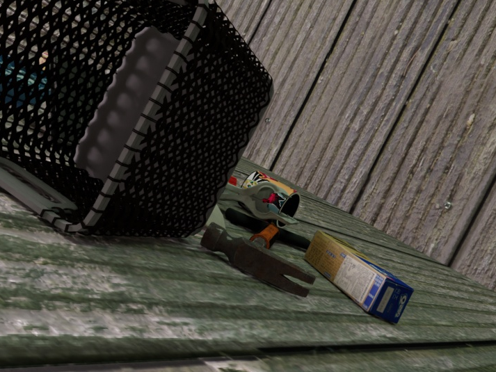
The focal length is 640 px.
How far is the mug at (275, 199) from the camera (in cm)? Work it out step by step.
Edge pixels: (247, 175), (298, 208)
True size parallel to the image plane ≈ 12.3 cm
Apparent size = √((298 − 247)² + (208 − 175)²) = 61 px
Depth = focal length × true size / apparent size = 640 × 12.3 / 61 = 129.0 cm
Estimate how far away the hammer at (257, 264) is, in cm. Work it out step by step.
Edge pixels: (202, 235), (309, 288)
True size parallel to the image plane ≈ 16.6 cm
Apparent size = √((309 − 202)² + (288 − 235)²) = 119 px
Depth = focal length × true size / apparent size = 640 × 16.6 / 119 = 89.3 cm
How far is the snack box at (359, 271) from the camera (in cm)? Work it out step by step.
Edge pixels: (309, 245), (404, 310)
True size parallel to the image plane ≈ 17.2 cm
Apparent size = √((404 − 309)² + (310 − 245)²) = 115 px
Depth = focal length × true size / apparent size = 640 × 17.2 / 115 = 95.7 cm
